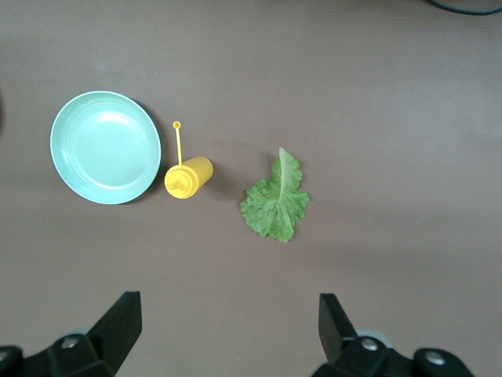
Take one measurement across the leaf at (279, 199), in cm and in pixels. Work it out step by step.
Physical size: about 14.0 cm
Opposite edges: (256, 231), (301, 172)
Apparent size = sqrt((301 - 256)^2 + (231 - 172)^2) = 74 px
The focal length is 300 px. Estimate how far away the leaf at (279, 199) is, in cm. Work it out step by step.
Distance from the camera = focal length * physical size / apparent size = 300 * 14.0 / 74 = 56.8 cm
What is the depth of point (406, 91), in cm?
51.9
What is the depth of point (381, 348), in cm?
10.2
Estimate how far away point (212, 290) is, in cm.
60.5
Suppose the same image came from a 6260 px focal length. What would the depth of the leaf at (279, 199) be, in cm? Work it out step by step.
Distance from the camera = focal length * physical size / apparent size = 6260 * 14.0 / 74 = 1184.3 cm
